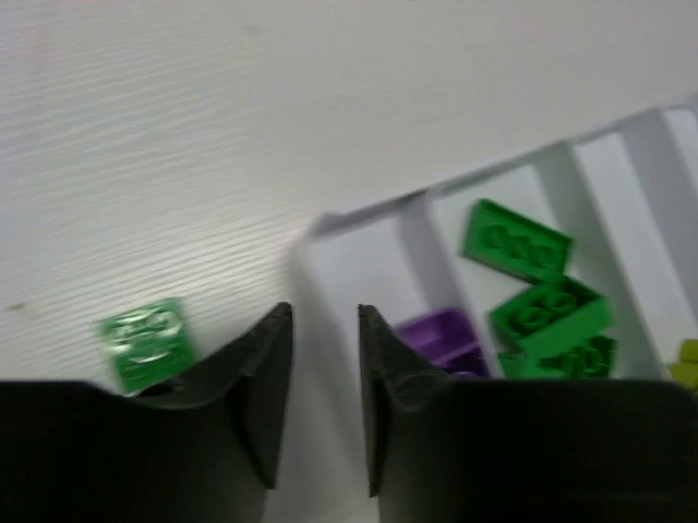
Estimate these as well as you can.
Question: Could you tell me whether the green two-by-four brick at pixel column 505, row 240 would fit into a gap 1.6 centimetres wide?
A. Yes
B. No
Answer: B. No

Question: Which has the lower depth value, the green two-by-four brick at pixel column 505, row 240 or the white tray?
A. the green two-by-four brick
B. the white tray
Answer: A. the green two-by-four brick

